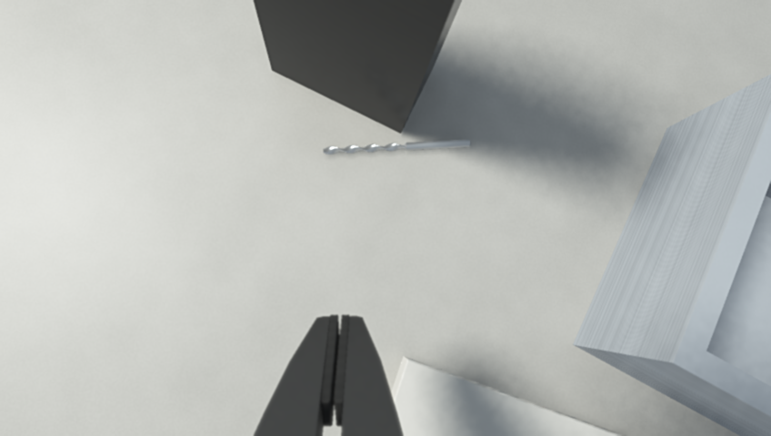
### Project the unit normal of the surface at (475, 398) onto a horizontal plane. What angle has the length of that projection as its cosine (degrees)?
90°

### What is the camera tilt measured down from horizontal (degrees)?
79°

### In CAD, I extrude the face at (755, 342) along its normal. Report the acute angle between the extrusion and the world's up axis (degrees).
0°

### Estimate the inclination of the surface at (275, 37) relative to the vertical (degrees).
0°

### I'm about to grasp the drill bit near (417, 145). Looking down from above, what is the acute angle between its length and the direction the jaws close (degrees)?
5°

